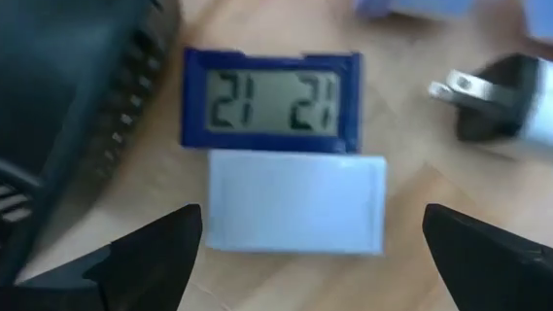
Distance from pixel (521, 202) to pixel (548, 156)? I need it in centimetres. No need to be exact.
3
Roughly how far is pixel (265, 182) from pixel (185, 97) in the actual scene? I need it in centimetres. No need to be exact.
4
Are the camera and pixel (521, 202) less than 30 centimeters apart? (yes/no)
Yes.
Tell me the distance between the camera and pixel (185, 97). I need it in centimetres. No need to be exact.
11
Find the distance between pixel (427, 257) and the camera. I need it in centimetres. No need to be exact.
12
Work out how far pixel (240, 170) is from the camera's viewpoint. I need it in centimetres. No need to be exact.
11
